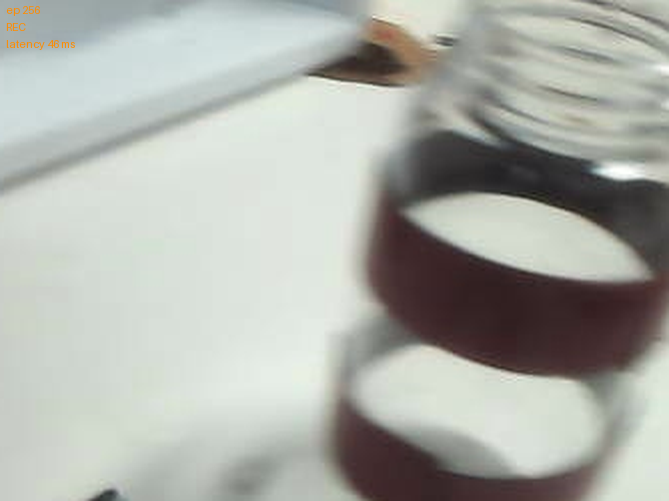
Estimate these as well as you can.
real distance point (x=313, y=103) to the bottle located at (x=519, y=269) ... 254 millimetres.
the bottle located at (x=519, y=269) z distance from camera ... 157 millimetres.
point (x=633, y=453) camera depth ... 257 millimetres.
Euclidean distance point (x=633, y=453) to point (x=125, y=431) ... 145 millimetres.
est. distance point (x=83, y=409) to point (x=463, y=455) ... 124 millimetres.
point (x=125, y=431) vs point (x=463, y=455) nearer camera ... Point (x=463, y=455).
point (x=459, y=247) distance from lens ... 160 millimetres.
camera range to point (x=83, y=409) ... 259 millimetres.
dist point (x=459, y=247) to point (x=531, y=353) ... 24 millimetres.
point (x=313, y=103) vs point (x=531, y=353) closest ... Point (x=531, y=353).
